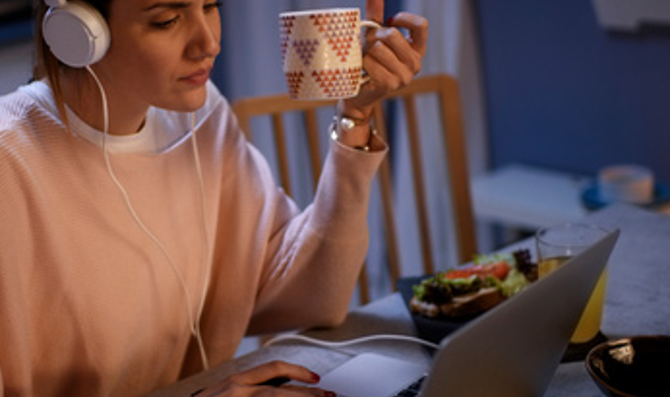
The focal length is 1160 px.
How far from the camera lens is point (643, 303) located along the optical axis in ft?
4.74

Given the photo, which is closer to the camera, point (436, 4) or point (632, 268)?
point (632, 268)

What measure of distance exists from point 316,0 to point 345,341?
2105 mm

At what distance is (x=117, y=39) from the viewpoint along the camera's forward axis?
1.28 m

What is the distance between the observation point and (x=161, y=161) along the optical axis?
1437mm

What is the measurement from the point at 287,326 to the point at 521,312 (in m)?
0.59

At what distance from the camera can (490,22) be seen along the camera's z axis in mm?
3230

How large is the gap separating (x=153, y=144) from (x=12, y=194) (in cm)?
23

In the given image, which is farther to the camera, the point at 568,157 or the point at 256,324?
the point at 568,157

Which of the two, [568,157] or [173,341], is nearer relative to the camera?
[173,341]

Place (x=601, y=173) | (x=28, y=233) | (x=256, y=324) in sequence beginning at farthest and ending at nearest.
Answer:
(x=601, y=173) → (x=256, y=324) → (x=28, y=233)

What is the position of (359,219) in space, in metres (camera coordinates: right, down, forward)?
(0.03, 0.03, 1.48)

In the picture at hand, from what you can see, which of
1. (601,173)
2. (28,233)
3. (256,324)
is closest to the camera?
(28,233)

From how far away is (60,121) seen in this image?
4.41 ft

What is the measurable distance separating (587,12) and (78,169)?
1.94 m

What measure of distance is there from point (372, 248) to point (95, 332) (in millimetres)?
2086

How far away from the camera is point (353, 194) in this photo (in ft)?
4.79

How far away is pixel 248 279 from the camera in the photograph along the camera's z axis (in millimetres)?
1524

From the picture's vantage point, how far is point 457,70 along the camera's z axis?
3.23 metres

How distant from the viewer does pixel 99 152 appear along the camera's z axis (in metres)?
1.37

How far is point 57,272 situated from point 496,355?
569mm

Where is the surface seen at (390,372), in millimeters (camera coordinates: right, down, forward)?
(60, 191, 1277)

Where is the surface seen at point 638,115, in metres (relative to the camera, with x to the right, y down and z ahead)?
(0.75, -0.20, 2.96)
